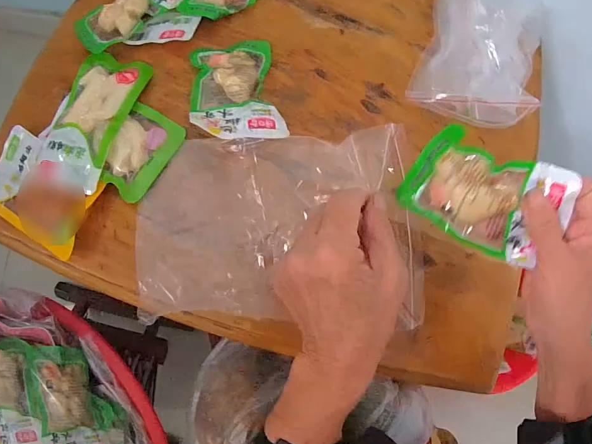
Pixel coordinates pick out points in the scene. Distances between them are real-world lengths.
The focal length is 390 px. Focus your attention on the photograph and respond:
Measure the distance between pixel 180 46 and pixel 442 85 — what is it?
268 mm

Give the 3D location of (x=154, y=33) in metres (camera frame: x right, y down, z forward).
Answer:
(-0.147, -0.184, 0.335)

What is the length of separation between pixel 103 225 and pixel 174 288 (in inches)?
3.49

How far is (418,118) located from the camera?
1.200 ft

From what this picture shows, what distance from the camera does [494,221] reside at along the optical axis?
25.4 centimetres

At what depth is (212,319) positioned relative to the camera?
1.011 feet

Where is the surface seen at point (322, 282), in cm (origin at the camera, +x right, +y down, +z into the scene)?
(1.5, 3.6, 22.6)

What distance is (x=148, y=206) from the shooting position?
1.058 feet

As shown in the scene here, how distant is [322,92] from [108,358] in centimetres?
35.6

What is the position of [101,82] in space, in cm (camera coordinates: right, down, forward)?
(-18.9, -13.0, 31.7)

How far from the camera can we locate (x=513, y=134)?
386 mm

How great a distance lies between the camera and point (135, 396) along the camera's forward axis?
372mm

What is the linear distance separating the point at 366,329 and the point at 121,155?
24.8cm

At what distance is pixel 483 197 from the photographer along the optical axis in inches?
9.69

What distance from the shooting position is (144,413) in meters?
0.371

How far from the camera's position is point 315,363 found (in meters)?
0.245

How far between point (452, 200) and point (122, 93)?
29.8 centimetres
